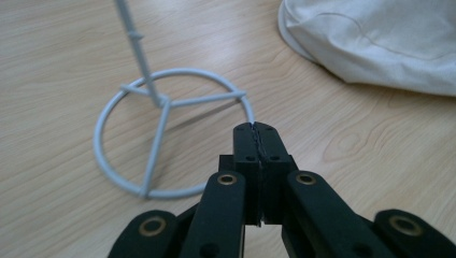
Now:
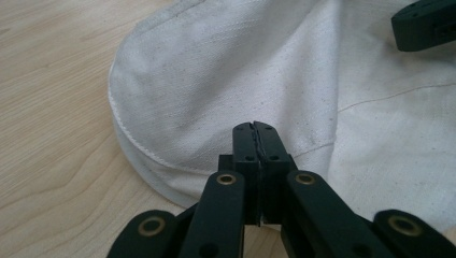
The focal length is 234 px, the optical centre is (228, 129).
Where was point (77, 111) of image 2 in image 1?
[266, 35]
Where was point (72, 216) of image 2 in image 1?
[276, 73]
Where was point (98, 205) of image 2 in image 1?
[288, 71]
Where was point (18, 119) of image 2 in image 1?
[238, 35]
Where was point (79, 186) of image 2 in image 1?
[276, 63]
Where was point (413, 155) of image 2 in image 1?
out of view
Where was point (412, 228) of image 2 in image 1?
on the gripper
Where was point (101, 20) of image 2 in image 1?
out of view
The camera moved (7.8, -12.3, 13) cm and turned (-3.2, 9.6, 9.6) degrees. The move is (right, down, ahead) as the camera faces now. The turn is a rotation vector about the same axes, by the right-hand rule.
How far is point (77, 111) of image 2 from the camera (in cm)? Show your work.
Match in image 1: (266, 35)
Lens distortion: small
Without the rotation = (266, 35) rotated by (3.2, -9.6, -9.6) degrees = (210, 18)
Parallax in x = 210 - 77 = 133 px
Pixels from centre = 210 - 228 = -18 px
Depth = (focal length * move right - pixels from centre * move ahead) / parallax = (234 * 7.8 - (-18) * 13) / 133 = (1825.2 - (-234)) / 133 = 2059.2 / 133 = 15.5 cm
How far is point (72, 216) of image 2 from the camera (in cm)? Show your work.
Match in image 1: (276, 73)
Lens distortion: small
Without the rotation = (276, 73) rotated by (3.2, -9.6, -9.6) degrees = (226, 56)
Parallax in y = 56 - 216 = -160 px
Pixels from centre = 56 - 129 = -73 px
Depth = (focal length * move down - pixels from centre * move ahead) / parallax = (234 * (-12.3) - (-73) * 13) / (-160) = (-2878.2 - (-949)) / (-160) = -1929.2 / (-160) = 12.1 cm
